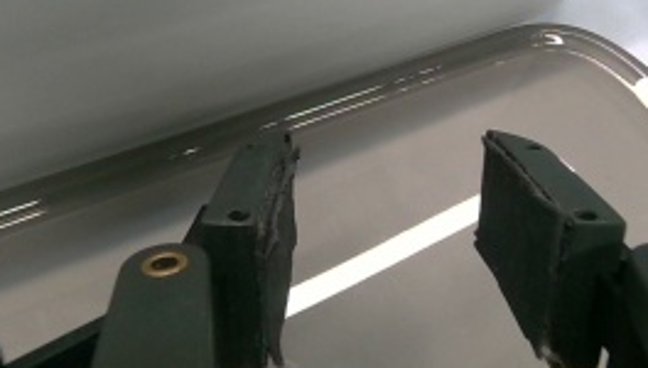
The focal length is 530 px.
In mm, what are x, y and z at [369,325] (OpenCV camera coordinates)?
(11, 33, 128)

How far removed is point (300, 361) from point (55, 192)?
0.07 meters

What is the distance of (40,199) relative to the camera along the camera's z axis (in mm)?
133

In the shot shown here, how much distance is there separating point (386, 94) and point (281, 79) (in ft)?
0.12

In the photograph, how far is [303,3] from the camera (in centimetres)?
12.1

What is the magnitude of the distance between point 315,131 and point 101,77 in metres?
0.06

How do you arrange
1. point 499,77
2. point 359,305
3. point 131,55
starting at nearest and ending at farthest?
point 131,55, point 359,305, point 499,77

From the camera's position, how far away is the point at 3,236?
12.9 cm

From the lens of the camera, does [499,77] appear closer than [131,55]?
No

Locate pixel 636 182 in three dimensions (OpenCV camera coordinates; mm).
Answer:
(94, 0, 158)

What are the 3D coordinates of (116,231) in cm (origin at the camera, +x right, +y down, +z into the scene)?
(-5.1, 1.2, 13.3)

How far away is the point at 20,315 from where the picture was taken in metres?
0.12

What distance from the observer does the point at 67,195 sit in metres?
0.13

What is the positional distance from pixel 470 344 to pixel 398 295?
2.0 cm

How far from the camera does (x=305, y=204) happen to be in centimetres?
14.2

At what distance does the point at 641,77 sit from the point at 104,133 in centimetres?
17.6

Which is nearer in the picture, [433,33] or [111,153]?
[111,153]

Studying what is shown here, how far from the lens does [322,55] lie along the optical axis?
14.3cm

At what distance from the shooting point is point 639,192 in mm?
156

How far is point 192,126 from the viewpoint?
0.14 m

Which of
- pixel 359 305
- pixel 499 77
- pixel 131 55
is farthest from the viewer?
pixel 499 77

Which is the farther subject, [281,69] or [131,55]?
[281,69]

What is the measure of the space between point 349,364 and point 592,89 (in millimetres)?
123
